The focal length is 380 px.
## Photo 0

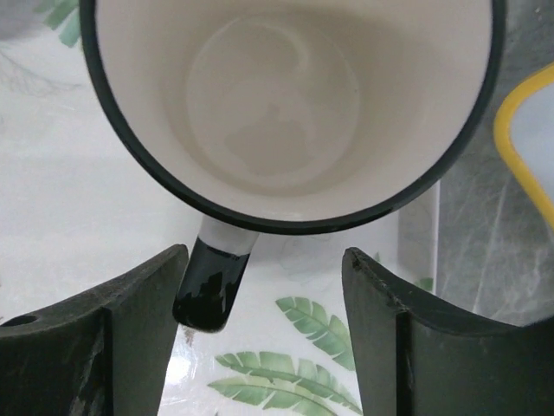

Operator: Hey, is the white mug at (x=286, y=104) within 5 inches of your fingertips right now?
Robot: Yep
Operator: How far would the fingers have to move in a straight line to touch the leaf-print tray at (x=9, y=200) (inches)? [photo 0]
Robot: 4.6
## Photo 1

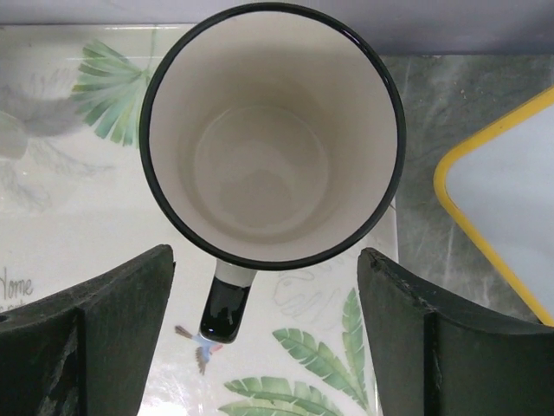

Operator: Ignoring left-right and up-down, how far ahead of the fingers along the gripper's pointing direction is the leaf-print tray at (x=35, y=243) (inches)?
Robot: 1.4
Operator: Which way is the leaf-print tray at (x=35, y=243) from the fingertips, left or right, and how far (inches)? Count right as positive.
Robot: -5.1
